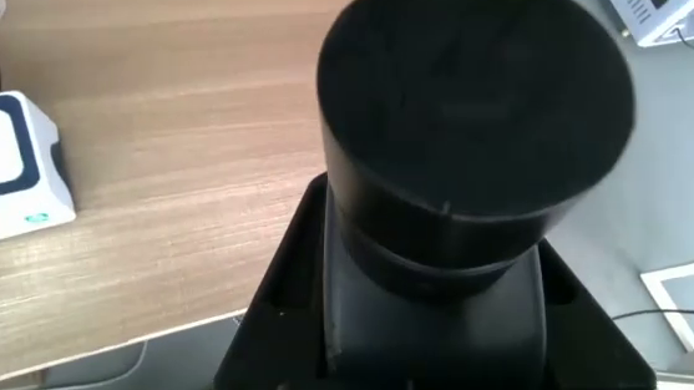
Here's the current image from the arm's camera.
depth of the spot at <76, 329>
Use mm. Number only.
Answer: 383
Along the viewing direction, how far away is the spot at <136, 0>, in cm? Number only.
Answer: 52.4
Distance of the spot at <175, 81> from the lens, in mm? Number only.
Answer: 499
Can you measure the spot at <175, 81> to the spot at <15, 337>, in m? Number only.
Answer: 0.303
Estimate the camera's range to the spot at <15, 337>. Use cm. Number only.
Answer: 37.0
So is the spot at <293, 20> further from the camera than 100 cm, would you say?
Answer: no
